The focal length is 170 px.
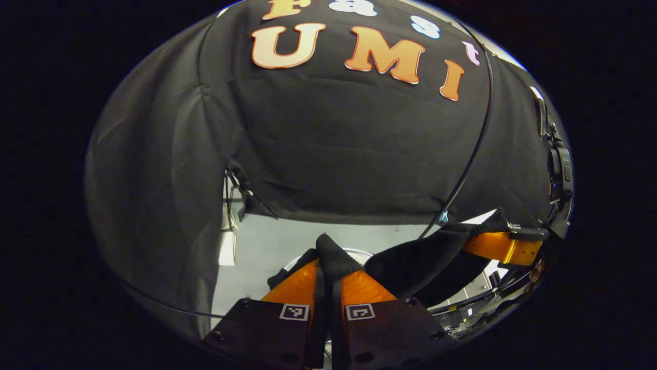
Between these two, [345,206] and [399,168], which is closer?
[399,168]

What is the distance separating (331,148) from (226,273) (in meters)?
1.06

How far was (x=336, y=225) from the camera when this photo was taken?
1.19 metres

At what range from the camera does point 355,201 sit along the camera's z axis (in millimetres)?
1108

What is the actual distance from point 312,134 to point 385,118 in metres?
0.38

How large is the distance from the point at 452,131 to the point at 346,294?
108.4cm

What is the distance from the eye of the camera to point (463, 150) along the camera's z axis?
2.666ft

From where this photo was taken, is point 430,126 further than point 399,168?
No

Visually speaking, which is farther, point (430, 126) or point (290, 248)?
point (290, 248)

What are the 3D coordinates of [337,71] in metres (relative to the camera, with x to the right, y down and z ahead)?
(0.039, -0.579, 0.551)

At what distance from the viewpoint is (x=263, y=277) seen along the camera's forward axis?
2.541 feet

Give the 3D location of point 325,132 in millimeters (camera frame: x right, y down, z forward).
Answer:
(-17, -311, 780)

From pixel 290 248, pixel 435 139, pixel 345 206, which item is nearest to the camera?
pixel 435 139

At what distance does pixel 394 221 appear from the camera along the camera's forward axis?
121.0cm

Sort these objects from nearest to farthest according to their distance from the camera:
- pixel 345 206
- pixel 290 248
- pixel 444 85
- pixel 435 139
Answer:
pixel 444 85 → pixel 435 139 → pixel 290 248 → pixel 345 206

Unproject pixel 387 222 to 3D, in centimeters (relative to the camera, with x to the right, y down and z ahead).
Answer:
(45.8, 31.9, 120.7)

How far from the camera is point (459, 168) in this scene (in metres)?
0.92

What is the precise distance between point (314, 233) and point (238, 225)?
1.920ft

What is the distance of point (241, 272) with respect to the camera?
0.77 metres

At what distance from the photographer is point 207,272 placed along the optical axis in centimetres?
63.2

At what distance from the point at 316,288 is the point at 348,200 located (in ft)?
3.34

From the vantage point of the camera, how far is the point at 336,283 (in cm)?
9.9

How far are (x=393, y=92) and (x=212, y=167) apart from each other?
1.06m
